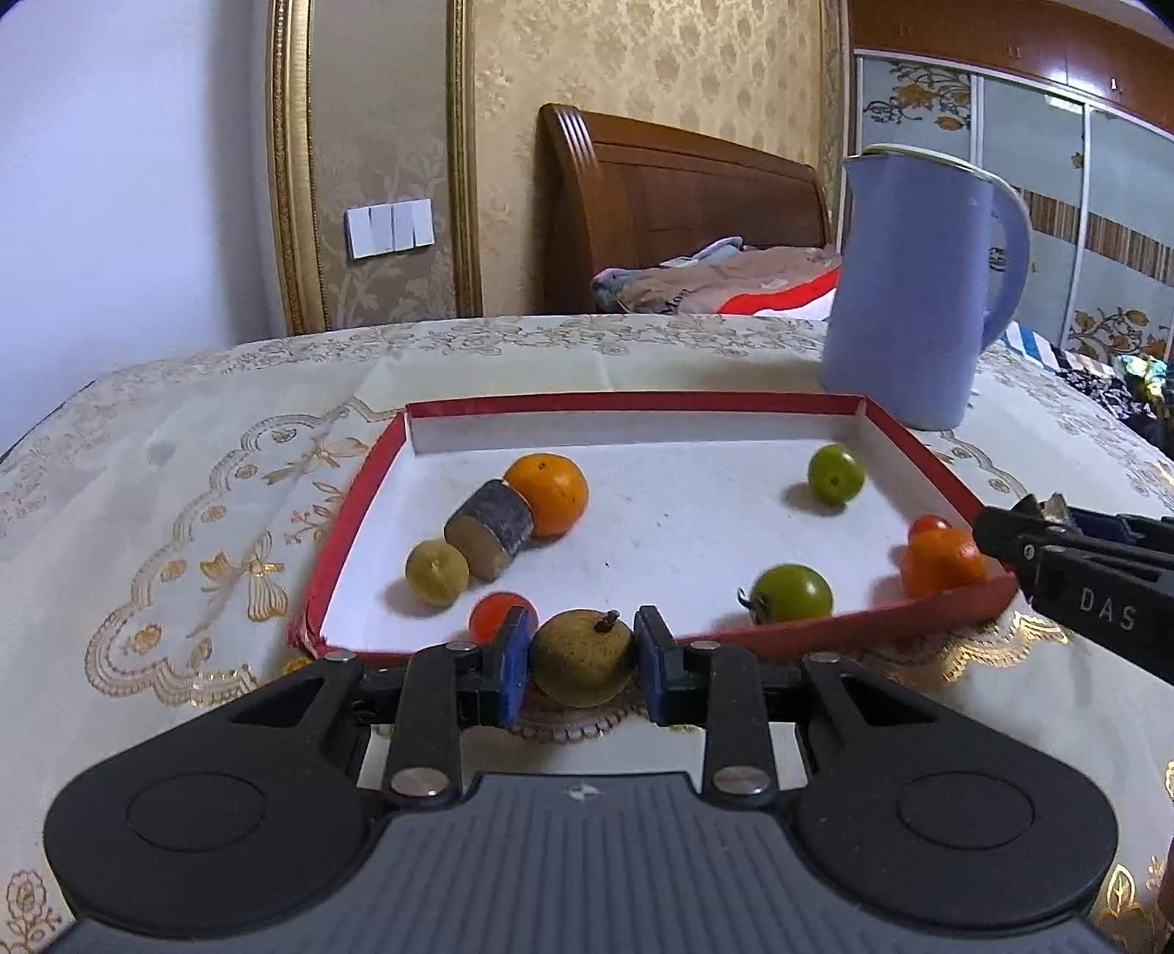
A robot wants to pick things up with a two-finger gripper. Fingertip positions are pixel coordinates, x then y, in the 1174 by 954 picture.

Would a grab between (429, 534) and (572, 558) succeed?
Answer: Yes

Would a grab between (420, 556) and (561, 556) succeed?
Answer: Yes

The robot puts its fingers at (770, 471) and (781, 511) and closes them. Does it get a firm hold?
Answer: No

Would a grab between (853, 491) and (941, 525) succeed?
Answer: No

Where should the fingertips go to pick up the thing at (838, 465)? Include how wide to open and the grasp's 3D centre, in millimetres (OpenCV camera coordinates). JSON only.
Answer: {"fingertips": [[778, 484], [880, 498]], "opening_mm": 65, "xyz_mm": [144, 2, 296]}

